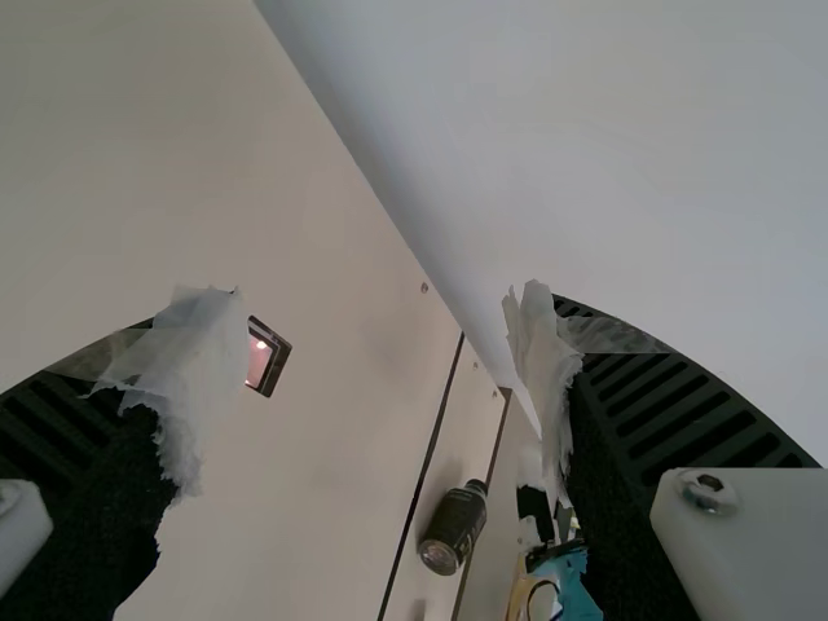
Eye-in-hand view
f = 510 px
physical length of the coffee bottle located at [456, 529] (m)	0.169
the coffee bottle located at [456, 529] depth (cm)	74.8
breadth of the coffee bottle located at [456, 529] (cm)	7.7
